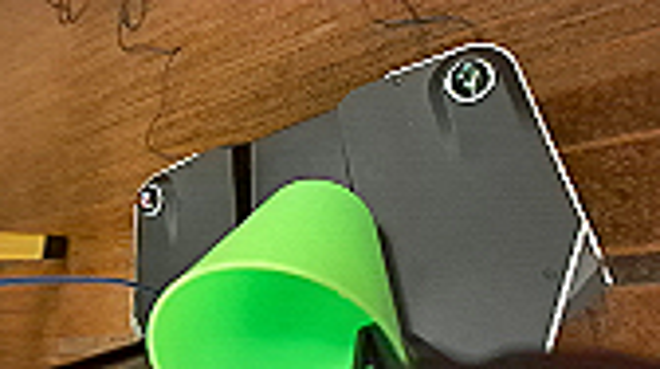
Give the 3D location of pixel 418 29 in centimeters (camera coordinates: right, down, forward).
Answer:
(17.8, -31.1, 71.0)

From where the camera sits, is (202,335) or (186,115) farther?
(186,115)

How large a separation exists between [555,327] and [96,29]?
1313mm

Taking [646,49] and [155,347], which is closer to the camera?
[155,347]

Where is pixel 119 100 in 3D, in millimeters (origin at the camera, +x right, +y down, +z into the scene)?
(-626, -253, 1059)

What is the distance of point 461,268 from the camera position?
38.0 centimetres

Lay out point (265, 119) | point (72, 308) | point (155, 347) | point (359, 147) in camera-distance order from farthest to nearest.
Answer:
point (72, 308)
point (265, 119)
point (359, 147)
point (155, 347)

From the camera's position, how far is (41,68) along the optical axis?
3.991 ft

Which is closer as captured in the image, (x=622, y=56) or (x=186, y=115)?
(x=622, y=56)

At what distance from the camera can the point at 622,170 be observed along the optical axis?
55.3 centimetres

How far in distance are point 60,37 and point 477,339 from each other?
1436 mm

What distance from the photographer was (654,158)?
53.3 cm

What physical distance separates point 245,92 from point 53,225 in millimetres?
786

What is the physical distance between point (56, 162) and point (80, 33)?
1.359ft

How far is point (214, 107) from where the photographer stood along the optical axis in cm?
93.6

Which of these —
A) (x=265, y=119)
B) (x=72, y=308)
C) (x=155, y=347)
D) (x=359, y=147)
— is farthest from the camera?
(x=72, y=308)

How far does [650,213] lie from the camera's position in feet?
1.685

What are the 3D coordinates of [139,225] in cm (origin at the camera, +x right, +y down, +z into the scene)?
(-34.2, 7.5, 63.8)

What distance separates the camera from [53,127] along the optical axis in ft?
3.725

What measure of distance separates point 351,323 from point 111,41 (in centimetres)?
117.9

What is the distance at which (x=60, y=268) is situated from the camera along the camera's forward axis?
3.650 ft

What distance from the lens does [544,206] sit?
361mm

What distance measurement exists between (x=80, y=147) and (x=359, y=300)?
126.9cm
